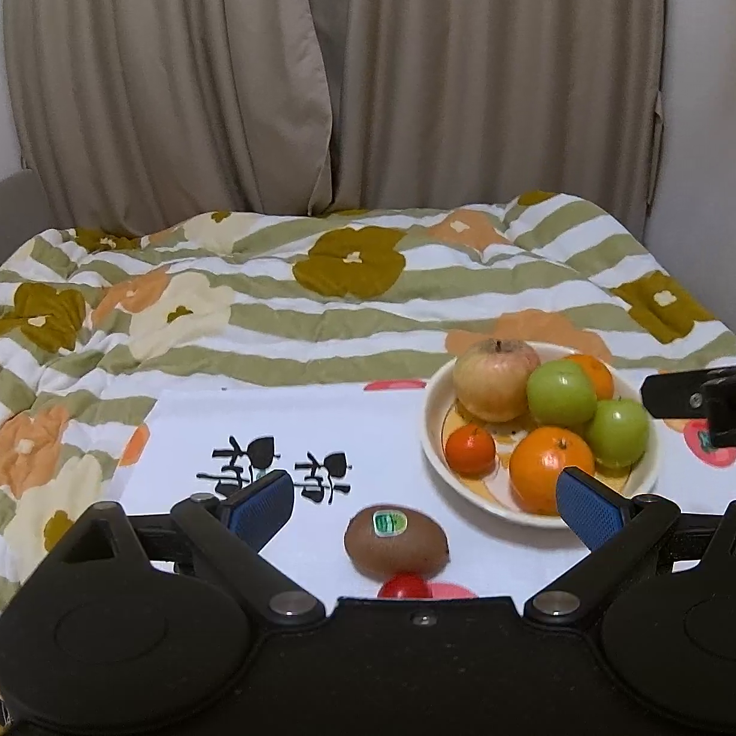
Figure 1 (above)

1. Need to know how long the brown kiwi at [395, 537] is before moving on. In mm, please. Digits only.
64
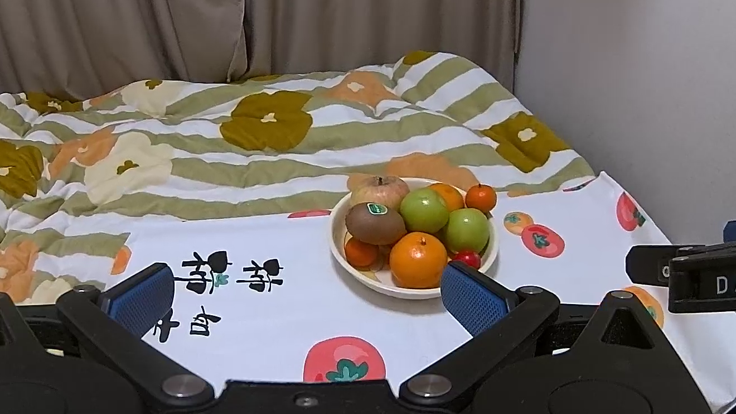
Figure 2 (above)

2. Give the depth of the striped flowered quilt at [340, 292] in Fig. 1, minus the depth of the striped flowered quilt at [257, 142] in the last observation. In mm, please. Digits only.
-164
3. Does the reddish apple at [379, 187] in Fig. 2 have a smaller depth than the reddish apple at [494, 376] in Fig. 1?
No
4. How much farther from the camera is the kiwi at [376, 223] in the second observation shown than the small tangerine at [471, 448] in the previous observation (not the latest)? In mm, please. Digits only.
99
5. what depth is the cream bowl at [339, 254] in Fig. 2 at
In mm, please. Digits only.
443
